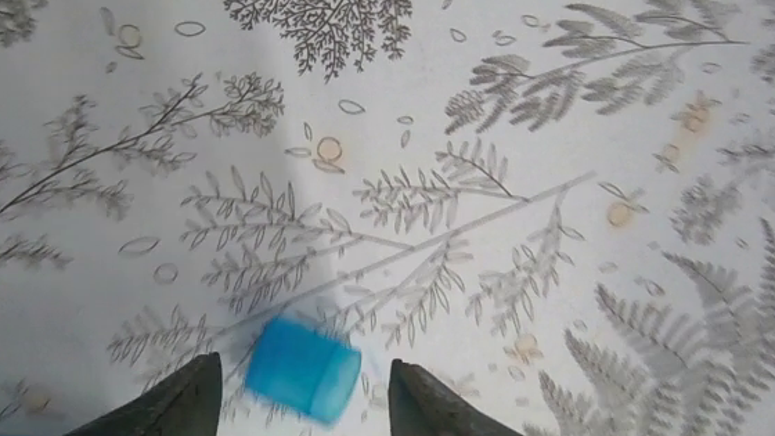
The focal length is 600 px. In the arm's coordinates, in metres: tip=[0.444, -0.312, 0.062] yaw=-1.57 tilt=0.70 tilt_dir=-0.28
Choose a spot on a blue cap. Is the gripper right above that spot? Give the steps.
Blue cap: pixel (303, 366)
Going straight down, the gripper lands at: (276, 342)
Offset right in the picture ~ 0.008 m
Offset up in the picture ~ -0.008 m
Picture right, in the arm's axes = (cos(yaw), sin(yaw)) = (cos(-1.57), sin(-1.57)) = (0.001, -1.000)
Picture up, in the arm's axes = (-sin(yaw), cos(yaw)) = (1.000, 0.001)
Move = offset right * picture right + offset up * picture up = 0.008 * (0.001, -1.000) + (-0.008) * (1.000, 0.001) = (-0.008, -0.008) m
Target = tip + move = (0.444, -0.312) + (-0.008, -0.008) = (0.436, -0.320) m
Distance to move = sqrt((-0.008)**2 + (-0.008)**2) = 0.011 m
Lined up (within 0.02 m)? 0.011 < 0.02, so yes
